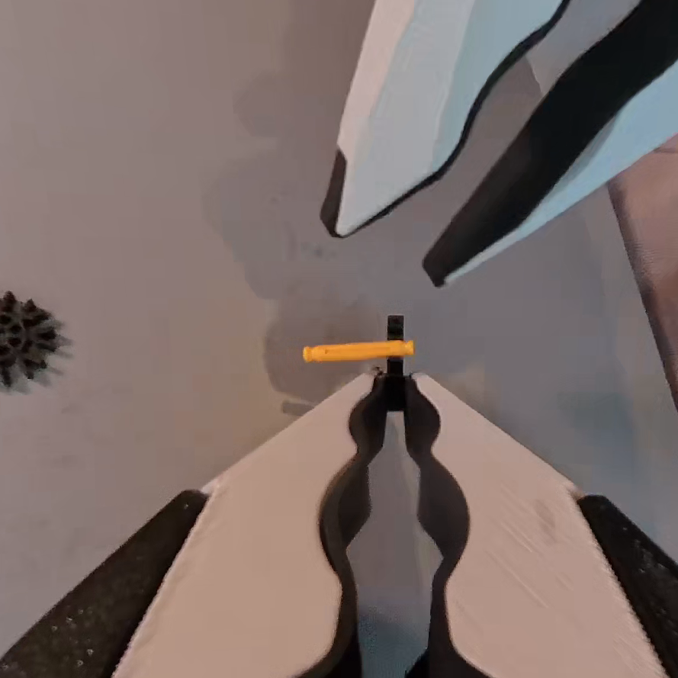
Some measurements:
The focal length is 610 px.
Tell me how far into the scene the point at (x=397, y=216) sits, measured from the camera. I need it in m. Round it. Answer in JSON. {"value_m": 0.20}
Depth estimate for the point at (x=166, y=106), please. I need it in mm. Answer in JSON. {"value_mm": 195}
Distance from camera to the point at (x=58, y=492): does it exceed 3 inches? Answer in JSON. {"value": true}
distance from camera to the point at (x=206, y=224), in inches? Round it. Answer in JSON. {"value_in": 7}
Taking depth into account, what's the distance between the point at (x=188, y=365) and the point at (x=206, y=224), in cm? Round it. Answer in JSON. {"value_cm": 4}
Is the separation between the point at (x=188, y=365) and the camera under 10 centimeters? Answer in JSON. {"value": false}
